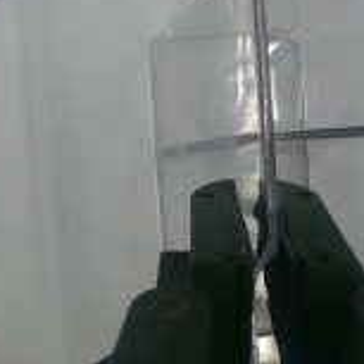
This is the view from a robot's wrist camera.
Give the 3D distance separating the spot at pixel (286,34) and the spot at pixel (353,322).
Answer: 5.9 in
Report the depth value at the spot at pixel (91,343).
Answer: 7.2 in
For this image, is the camera closer to the spot at pixel (94,146) or not, when compared with the spot at pixel (353,322)? Return a boolean.
Answer: false
Work out how far the spot at pixel (286,34) is from the camera's viewpoint.
Answer: 7.8 in
What's the camera depth reading for the spot at pixel (65,29)?
Answer: 7.0 in
please estimate depth for the spot at pixel (353,3)
Answer: 8.0 in
Please determine how far apart the spot at pixel (353,3) and the spot at pixel (91,343) are.
Answer: 6.4 in
